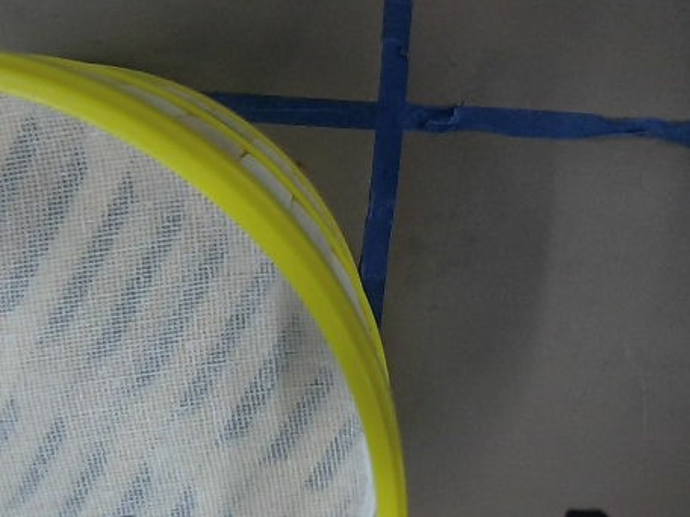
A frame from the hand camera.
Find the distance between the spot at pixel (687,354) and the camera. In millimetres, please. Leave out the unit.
288
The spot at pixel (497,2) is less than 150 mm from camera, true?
no
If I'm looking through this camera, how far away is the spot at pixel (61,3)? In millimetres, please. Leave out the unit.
246
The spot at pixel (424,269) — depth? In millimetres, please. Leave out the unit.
275
